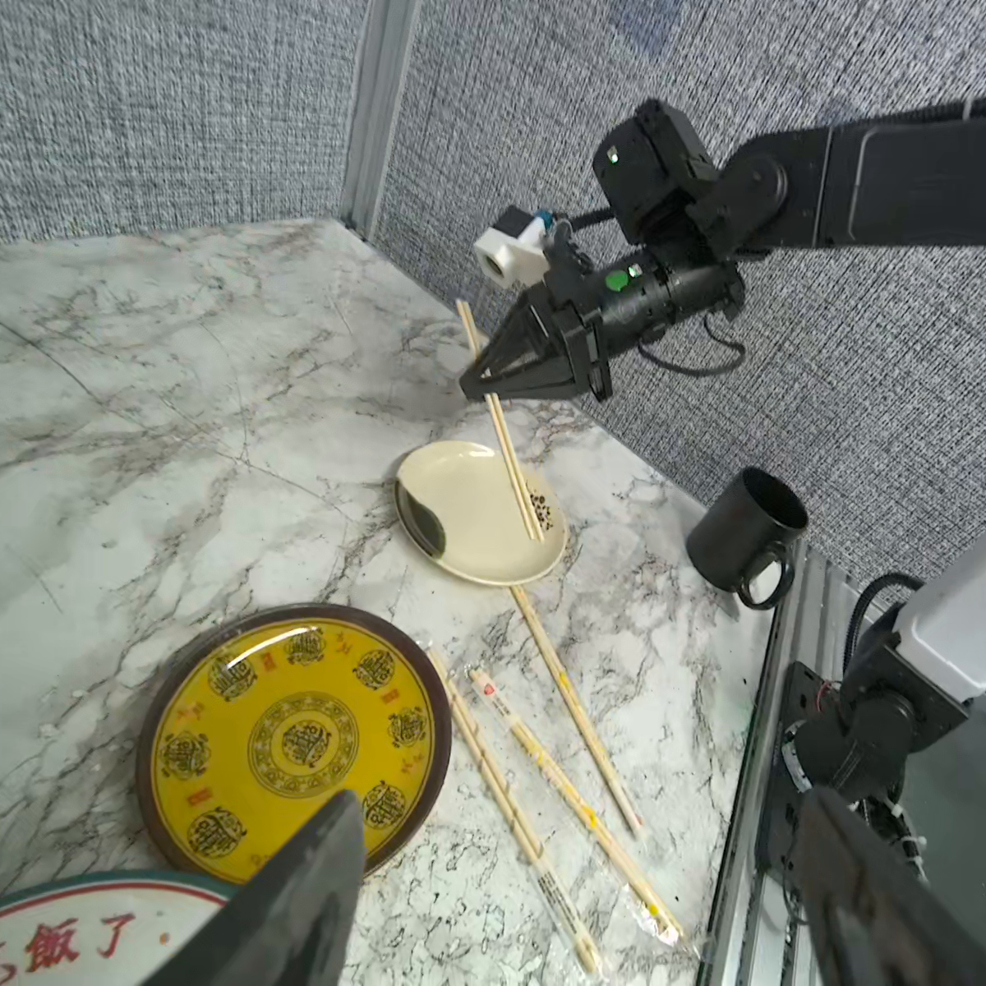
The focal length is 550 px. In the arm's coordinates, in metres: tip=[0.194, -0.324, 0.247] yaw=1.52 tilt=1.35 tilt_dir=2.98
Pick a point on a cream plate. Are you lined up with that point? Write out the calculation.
Cream plate: at (490, 572)
Going straight down, the gripper lands: below the image
Error right in the image ~ 0.039 m
Error up in the image ~ 0.253 m
Image right, in the arm's axes = (cos(yaw), sin(yaw)) = (cos(1.52), sin(1.52)) = (0.051, 0.999)
Image up, in the arm's axes = (-sin(yaw), cos(yaw)) = (-0.999, 0.051)
Move = error right * image right + error up * image up = 0.039 * (0.051, 0.999) + 0.253 * (-0.999, 0.051) = (-0.251, 0.052) m
Goal = tip + move = (0.194, -0.324) + (-0.251, 0.052) = (-0.057, -0.272) m
Distance to move = sqrt((-0.251)**2 + 0.052**2) = 0.256 m
Lined up (within 0.02 m)? 0.256 >= 0.02, so no
